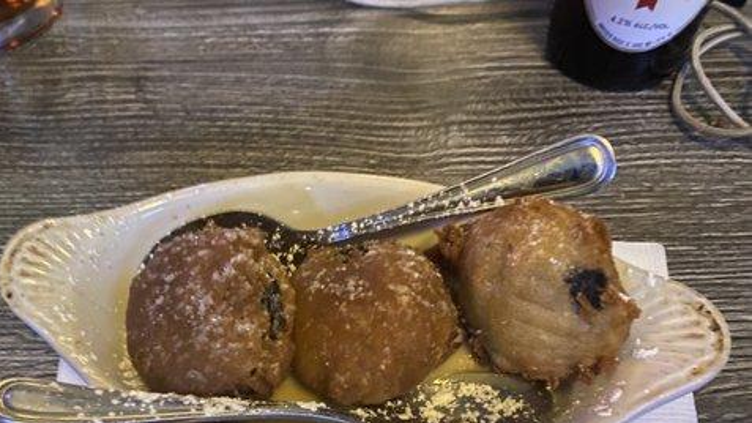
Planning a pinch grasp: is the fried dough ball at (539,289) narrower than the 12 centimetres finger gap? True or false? true
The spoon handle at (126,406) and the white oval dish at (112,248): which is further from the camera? the white oval dish
